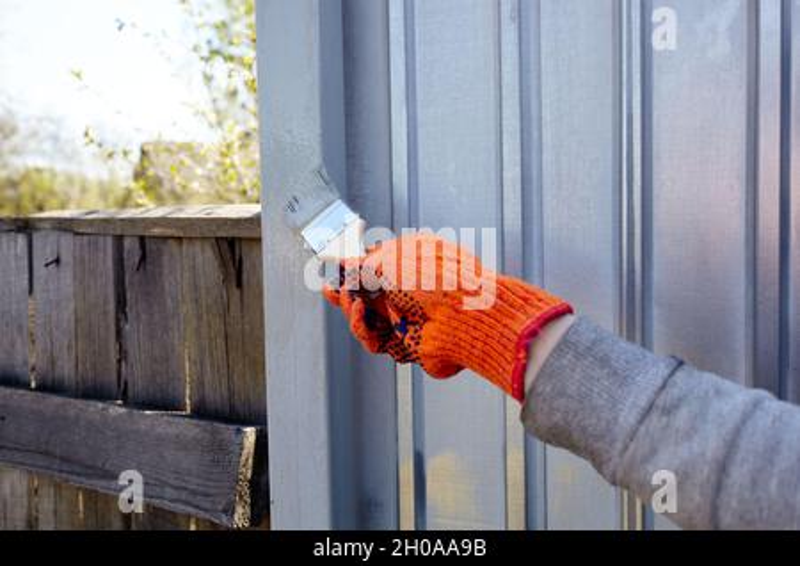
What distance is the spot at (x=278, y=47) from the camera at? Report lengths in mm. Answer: Approximately 1192 millimetres.
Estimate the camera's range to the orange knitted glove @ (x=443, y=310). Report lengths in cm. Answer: Approximately 98.8 centimetres.
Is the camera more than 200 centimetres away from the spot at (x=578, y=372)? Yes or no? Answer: No.
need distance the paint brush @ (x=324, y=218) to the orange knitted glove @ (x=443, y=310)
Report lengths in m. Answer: Approximately 0.179 metres.
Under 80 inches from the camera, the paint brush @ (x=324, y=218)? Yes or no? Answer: Yes.
